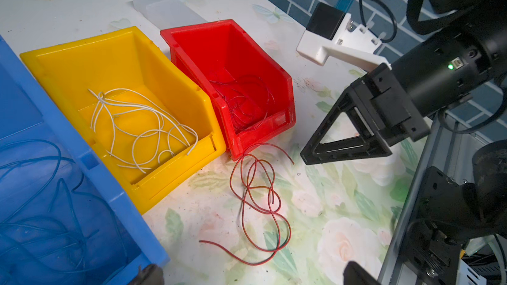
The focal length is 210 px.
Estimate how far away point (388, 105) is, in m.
0.163
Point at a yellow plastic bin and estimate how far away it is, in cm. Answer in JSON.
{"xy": [116, 60], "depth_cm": 25.6}
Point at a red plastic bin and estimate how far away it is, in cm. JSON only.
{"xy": [216, 53], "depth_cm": 33.4}
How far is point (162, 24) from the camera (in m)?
0.387
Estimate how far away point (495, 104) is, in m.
0.425
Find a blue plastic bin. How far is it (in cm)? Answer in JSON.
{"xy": [53, 254], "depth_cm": 18.7}
